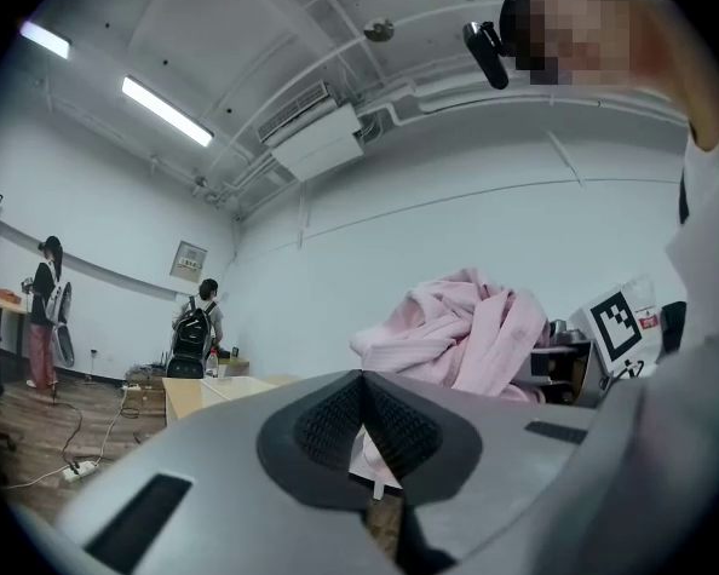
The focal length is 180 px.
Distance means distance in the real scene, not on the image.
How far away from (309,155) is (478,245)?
1.833 m

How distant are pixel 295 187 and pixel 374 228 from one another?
65.02 inches

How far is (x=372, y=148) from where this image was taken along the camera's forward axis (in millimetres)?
1935

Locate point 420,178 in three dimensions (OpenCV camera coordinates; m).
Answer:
(0.560, -1.006, 1.479)

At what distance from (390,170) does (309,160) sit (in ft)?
2.893

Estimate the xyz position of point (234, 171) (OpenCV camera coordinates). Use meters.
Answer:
(-1.899, -1.730, 2.160)

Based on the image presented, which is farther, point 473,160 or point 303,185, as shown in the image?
point 303,185

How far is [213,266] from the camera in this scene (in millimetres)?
2599

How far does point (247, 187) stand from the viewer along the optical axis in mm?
2338

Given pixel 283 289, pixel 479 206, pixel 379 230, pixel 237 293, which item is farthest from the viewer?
pixel 237 293

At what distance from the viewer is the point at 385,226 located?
4.965 ft

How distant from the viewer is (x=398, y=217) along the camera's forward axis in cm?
147.5

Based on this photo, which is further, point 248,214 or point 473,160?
point 248,214

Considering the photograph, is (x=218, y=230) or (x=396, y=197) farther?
(x=218, y=230)

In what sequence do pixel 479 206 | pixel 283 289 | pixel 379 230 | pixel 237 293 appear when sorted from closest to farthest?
pixel 479 206, pixel 379 230, pixel 283 289, pixel 237 293

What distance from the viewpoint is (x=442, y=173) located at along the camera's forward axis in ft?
4.536

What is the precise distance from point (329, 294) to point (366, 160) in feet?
5.417

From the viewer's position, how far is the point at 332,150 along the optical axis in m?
1.590

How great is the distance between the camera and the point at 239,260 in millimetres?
2715

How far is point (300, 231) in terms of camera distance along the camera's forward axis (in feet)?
6.581

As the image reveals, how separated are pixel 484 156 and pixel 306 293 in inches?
83.08

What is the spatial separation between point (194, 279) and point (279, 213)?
5.616 ft

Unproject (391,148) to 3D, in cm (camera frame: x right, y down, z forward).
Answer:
(36.3, -161.2, 178.0)
